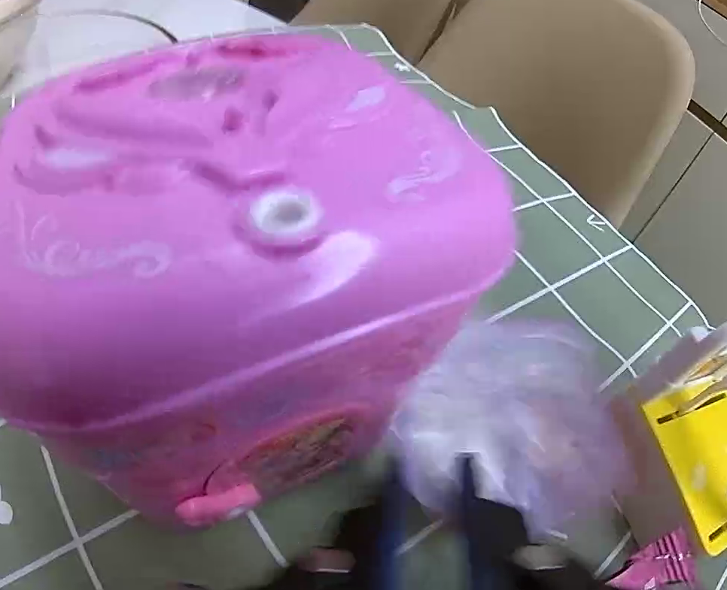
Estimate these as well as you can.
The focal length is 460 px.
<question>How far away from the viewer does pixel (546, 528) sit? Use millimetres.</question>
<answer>117 mm.</answer>
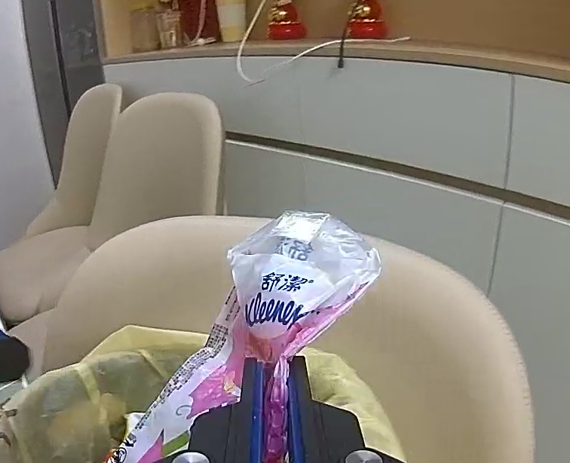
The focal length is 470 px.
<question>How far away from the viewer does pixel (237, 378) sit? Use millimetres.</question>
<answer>130 mm.</answer>
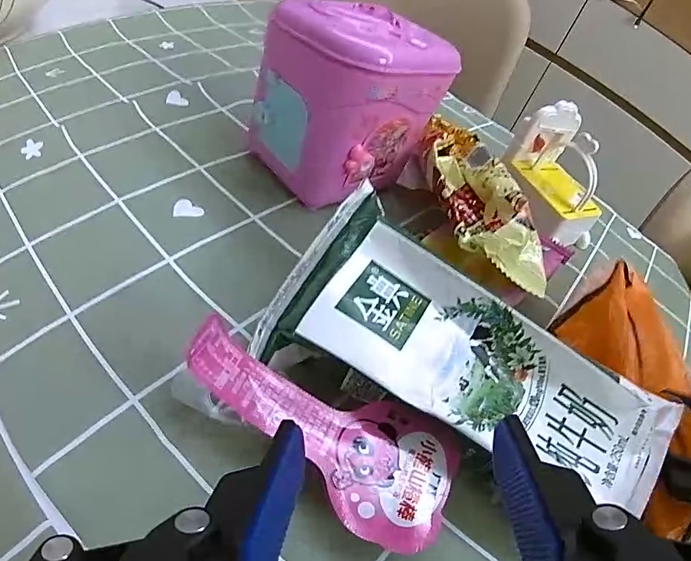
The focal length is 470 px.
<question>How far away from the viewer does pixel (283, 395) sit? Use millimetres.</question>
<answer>139 mm.</answer>
